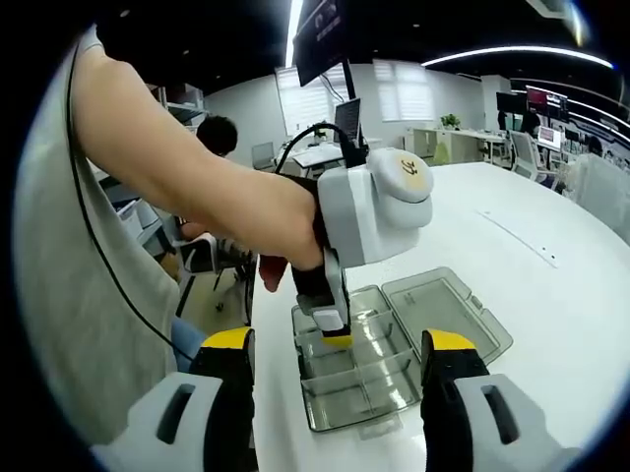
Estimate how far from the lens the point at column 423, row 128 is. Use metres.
Roughly 3.924 metres.
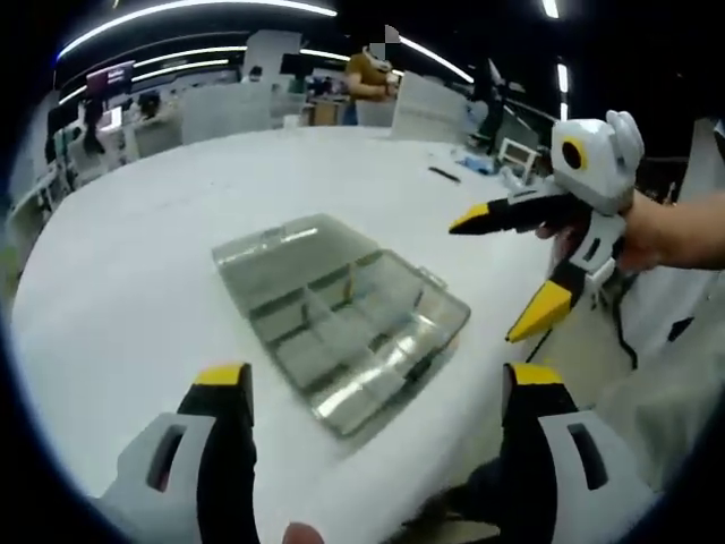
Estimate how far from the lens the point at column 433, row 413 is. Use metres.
Roughly 0.174 metres.
